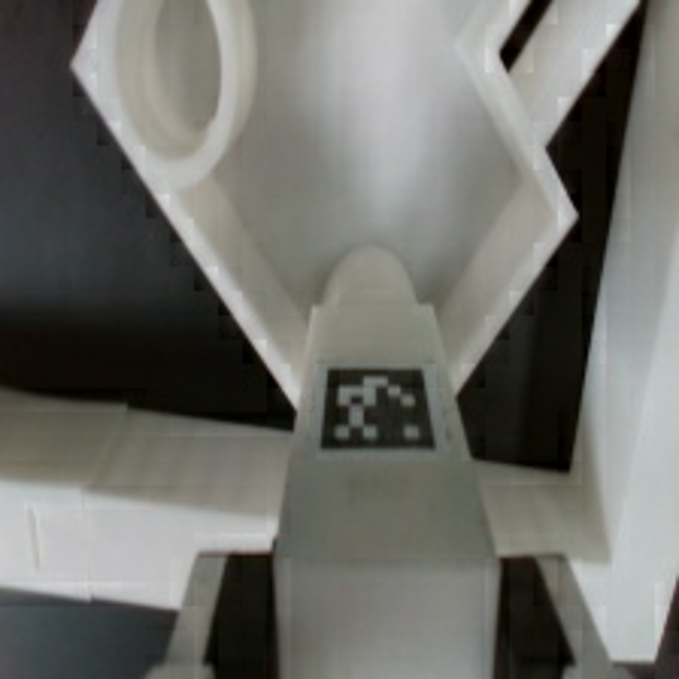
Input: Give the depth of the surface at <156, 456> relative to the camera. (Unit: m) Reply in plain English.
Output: The distance between the lens and the surface at <156, 456> is 0.149 m.
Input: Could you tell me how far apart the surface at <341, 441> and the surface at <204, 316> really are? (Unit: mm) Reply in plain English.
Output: The distance of the surface at <341, 441> from the surface at <204, 316> is about 90 mm.
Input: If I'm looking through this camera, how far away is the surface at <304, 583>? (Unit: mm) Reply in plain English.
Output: The distance between the lens and the surface at <304, 583> is 65 mm.
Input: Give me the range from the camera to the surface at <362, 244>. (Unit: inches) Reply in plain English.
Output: The depth of the surface at <362, 244> is 5.8 in.
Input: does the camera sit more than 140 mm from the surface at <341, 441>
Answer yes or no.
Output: no
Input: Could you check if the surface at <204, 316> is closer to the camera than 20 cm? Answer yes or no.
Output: yes
